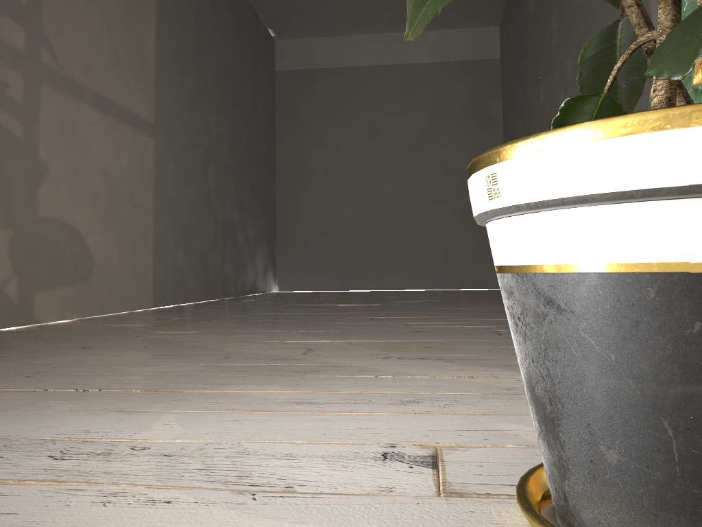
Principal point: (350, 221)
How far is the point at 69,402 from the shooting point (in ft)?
3.29

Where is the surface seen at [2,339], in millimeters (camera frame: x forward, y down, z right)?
(2066, 399, -1187)

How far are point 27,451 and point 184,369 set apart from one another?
616 mm

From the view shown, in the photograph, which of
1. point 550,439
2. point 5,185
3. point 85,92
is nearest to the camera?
point 550,439

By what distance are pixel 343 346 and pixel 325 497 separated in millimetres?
1167

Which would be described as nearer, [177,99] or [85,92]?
[85,92]

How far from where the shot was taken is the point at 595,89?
705mm

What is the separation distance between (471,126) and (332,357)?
579cm

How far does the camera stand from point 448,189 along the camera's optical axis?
6.89m

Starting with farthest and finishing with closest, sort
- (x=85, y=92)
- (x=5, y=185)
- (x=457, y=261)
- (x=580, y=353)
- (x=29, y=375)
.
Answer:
1. (x=457, y=261)
2. (x=85, y=92)
3. (x=5, y=185)
4. (x=29, y=375)
5. (x=580, y=353)

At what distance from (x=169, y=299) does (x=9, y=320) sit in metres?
1.59

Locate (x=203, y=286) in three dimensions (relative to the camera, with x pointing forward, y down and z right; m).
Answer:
(4.70, 0.50, -1.14)

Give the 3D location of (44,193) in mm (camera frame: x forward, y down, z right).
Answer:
(2742, -127, -1384)

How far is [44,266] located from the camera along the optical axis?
8.94 feet

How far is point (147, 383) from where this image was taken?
1.17 meters

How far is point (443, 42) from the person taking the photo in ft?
23.1

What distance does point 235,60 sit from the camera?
5672mm

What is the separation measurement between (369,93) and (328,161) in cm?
93

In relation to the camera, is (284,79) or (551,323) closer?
(551,323)

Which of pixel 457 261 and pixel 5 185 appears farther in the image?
pixel 457 261

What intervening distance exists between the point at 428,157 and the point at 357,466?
6.44 metres

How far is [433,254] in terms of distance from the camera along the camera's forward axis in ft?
22.5

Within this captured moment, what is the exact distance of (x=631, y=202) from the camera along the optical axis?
1.16 ft
